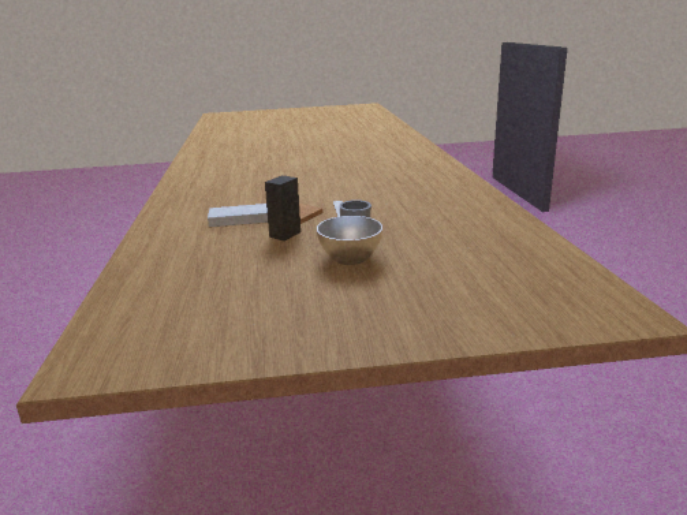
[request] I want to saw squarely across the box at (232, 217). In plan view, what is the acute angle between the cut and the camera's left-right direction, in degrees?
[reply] Roughly 81°
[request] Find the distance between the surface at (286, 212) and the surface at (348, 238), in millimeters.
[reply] Roughly 130 mm
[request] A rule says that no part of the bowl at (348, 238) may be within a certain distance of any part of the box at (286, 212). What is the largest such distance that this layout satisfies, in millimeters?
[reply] Roughly 91 mm
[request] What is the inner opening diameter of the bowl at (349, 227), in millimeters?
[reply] Roughly 107 mm
